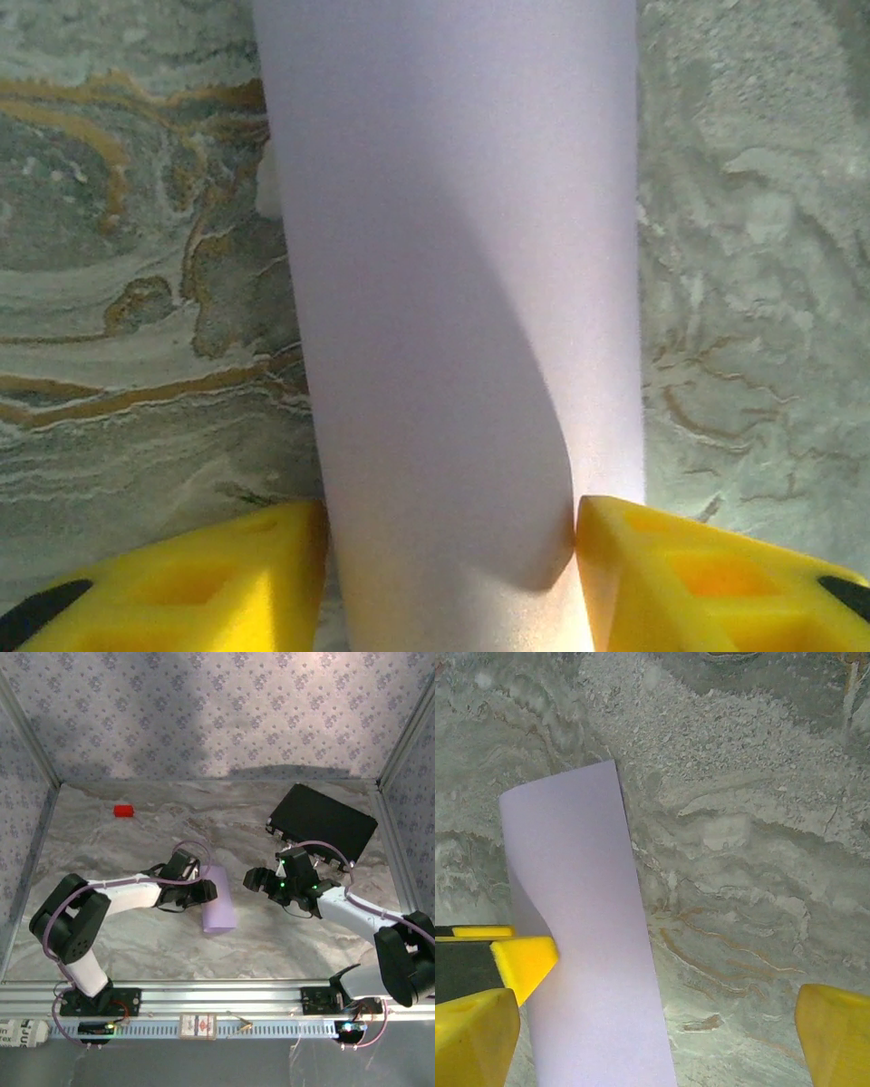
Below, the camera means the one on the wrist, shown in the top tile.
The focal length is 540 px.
For alignment with the sheet at column 449, row 272, how much vertical motion in the tool frame does the gripper need? -> A correction of 4.2 centimetres up.
How far in front of the tool tip does the sheet at column 449, row 272 sit along the gripper's axis, ignoring sideways offset? -> 1.3 centimetres forward.
